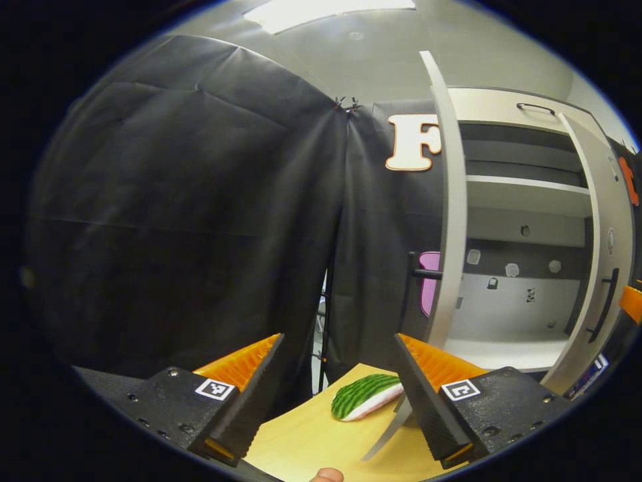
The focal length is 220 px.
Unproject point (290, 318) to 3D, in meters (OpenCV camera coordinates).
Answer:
(-0.102, 0.284, 0.644)

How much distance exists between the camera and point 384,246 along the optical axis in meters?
0.758

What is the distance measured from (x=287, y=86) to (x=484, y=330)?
111.9 cm

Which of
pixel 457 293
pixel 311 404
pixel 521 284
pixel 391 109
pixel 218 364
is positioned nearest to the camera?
pixel 218 364

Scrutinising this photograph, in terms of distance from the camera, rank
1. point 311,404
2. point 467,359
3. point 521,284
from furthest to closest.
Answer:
point 311,404 > point 521,284 > point 467,359

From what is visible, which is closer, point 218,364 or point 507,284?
point 218,364

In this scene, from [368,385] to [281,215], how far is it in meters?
0.637

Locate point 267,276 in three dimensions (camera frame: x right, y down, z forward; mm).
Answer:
(-146, 108, 565)

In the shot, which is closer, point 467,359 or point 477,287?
point 467,359

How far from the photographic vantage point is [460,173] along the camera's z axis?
135 mm

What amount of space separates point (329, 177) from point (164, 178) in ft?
1.861

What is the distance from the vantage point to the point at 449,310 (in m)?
0.134

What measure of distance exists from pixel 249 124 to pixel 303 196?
30.0cm

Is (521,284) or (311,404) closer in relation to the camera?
(521,284)

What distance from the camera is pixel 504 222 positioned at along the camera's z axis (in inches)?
18.11

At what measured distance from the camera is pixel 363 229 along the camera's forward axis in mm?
801

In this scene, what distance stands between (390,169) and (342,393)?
0.904 metres

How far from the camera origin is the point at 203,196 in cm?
41.5

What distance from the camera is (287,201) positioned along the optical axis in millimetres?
602

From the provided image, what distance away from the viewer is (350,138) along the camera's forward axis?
2.809ft

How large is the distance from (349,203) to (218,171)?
20.39 inches

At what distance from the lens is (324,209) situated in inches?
29.32

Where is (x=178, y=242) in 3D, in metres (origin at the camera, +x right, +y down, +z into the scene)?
(-0.301, 0.001, 0.378)
